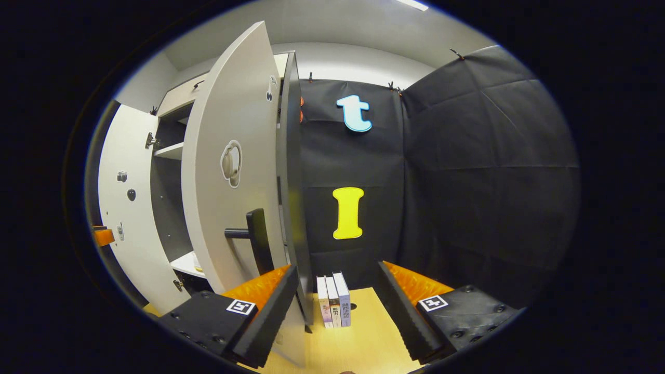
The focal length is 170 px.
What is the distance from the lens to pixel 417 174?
0.841 meters

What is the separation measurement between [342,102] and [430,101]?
51.6 cm

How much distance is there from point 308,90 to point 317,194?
2.359 feet

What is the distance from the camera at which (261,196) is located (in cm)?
24.4

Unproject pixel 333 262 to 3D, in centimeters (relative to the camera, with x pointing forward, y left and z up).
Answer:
(90.2, 0.1, -47.4)

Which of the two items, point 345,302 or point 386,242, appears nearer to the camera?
point 345,302

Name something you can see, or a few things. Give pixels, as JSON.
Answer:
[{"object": "wooden floor", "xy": [363, 337]}]

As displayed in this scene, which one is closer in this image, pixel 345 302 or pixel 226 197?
pixel 226 197

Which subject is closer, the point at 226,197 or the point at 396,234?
the point at 226,197

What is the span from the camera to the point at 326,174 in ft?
2.872

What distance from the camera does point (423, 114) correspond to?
0.741 m

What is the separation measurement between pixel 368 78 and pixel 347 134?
586 millimetres

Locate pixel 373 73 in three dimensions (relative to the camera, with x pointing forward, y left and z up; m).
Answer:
(0.926, -0.303, 1.000)

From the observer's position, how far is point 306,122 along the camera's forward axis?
843 millimetres

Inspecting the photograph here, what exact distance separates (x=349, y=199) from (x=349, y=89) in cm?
79.8

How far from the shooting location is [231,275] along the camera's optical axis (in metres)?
0.114

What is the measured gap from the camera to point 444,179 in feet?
2.166

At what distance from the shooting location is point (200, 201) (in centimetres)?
9.4
